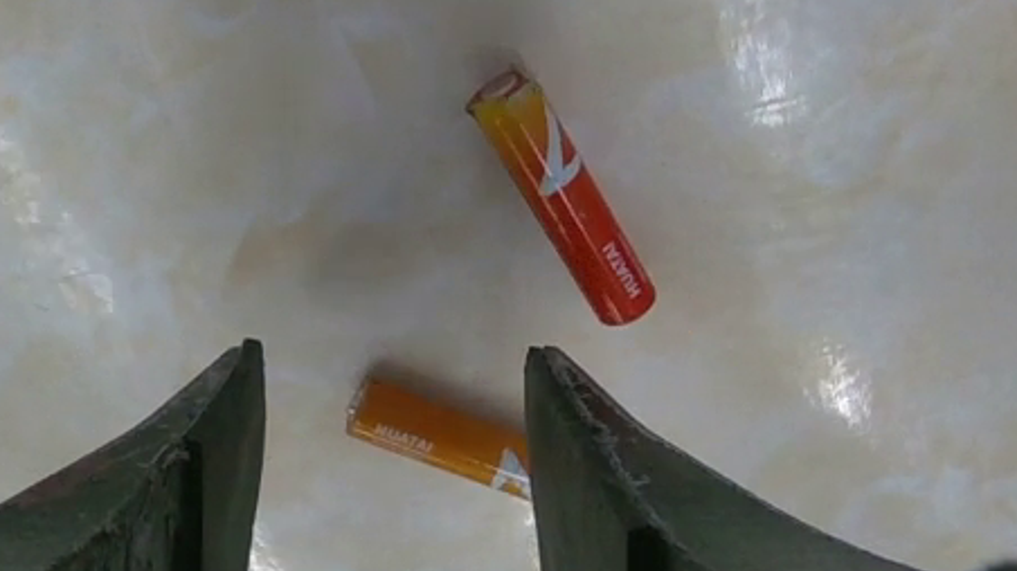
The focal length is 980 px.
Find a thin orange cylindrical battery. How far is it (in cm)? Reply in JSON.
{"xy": [514, 111], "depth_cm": 13.8}
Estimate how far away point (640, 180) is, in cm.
15.2
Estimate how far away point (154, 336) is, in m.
0.168
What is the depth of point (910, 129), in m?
0.147
